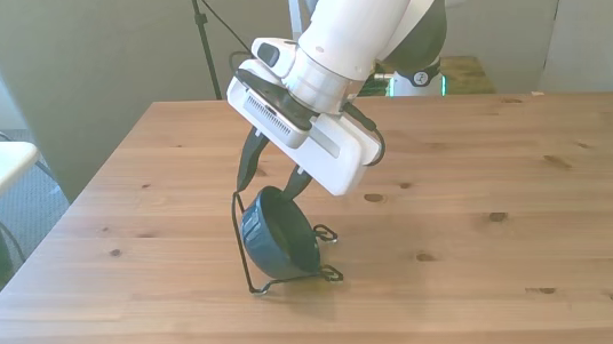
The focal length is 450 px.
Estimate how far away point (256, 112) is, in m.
0.539
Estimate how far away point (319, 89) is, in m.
0.469
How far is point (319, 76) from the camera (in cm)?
46.3
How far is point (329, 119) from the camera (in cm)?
49.2
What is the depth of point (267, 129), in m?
0.535
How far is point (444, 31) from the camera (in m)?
0.547
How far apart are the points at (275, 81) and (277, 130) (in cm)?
5.9
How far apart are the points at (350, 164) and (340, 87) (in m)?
0.084
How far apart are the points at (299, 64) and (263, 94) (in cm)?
8.3
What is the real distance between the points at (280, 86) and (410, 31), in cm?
16.5
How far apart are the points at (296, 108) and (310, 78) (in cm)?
4.5
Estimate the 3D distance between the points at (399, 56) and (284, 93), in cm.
14.8
